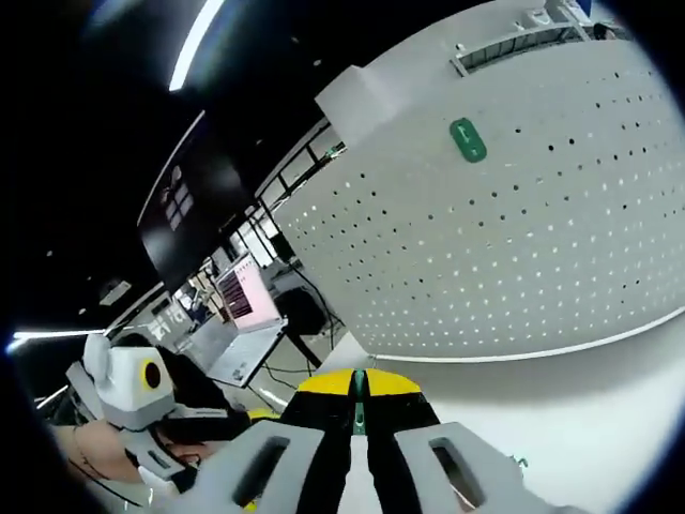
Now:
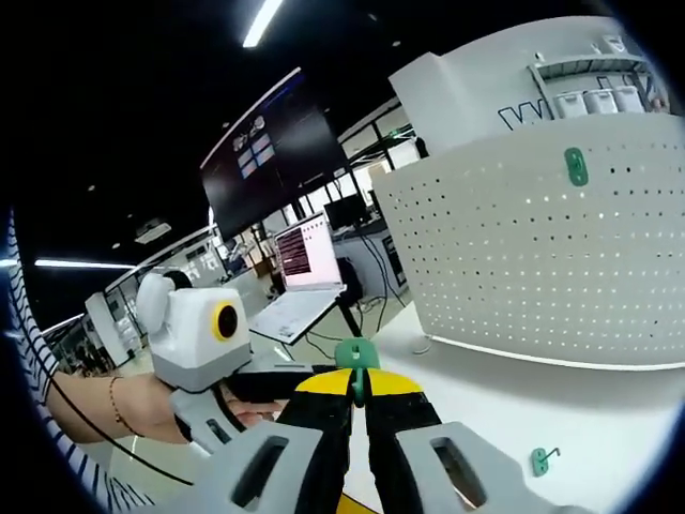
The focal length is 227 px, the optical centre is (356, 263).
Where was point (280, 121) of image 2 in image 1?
[193, 169]
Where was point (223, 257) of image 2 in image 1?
[187, 307]
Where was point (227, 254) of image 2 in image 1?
[190, 303]
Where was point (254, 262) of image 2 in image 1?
[218, 307]
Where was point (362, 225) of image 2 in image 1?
hidden
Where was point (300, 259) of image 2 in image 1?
[241, 301]
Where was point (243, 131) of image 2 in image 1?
[165, 183]
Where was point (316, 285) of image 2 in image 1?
[261, 324]
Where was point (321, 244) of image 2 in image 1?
[254, 283]
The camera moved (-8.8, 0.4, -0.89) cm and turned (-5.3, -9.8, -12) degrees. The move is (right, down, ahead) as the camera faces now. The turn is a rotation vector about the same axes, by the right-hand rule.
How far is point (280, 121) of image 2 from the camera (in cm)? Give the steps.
Match in image 1: (193, 169)
Lens distortion: too large to triangulate
Depth ≈ 50.9 cm
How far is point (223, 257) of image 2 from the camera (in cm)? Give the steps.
Match in image 1: (187, 307)
Lens distortion: too large to triangulate
Depth ≈ 467.2 cm
